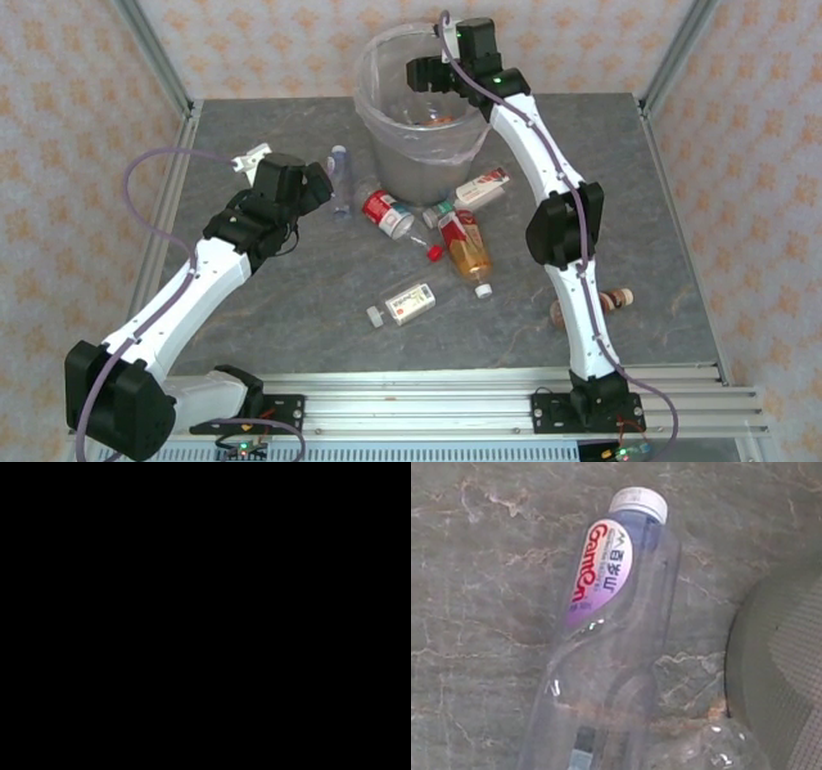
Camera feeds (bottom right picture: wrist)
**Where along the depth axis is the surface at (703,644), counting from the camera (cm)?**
It's 37.9 centimetres away.

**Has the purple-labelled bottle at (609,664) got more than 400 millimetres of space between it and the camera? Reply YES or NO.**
NO

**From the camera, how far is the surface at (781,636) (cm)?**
The camera is 34.4 centimetres from the surface at (781,636).

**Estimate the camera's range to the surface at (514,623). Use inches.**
The surface at (514,623) sits about 12.9 inches away.

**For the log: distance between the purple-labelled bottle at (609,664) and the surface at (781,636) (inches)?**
Straight line: 4.1 inches.

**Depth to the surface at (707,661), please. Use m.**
0.374 metres, roughly.

